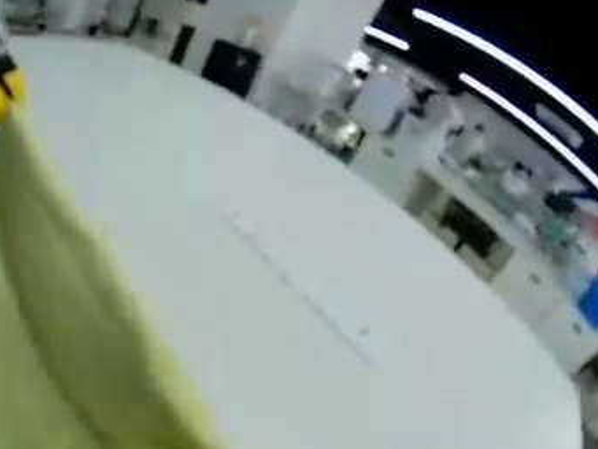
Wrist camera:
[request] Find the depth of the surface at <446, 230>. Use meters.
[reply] 3.098 meters
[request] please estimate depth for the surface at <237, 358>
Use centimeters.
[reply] 29.4 centimeters
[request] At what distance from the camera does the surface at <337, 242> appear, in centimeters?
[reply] 59.0 centimeters
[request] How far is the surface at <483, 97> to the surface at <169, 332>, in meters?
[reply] 7.038 meters
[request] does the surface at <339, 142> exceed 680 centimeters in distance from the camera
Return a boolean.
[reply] false
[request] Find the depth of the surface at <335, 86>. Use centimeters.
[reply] 258.4 centimeters
